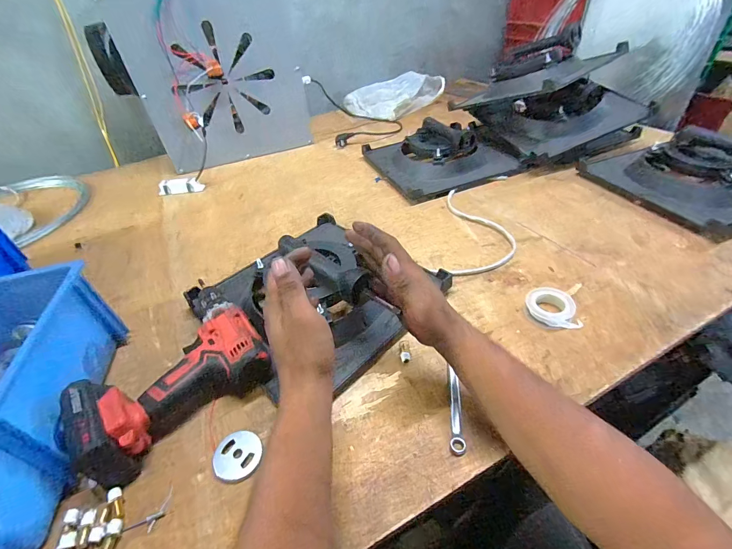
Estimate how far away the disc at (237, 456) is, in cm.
37.4
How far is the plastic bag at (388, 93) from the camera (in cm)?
122.8
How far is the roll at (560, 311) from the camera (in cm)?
48.2
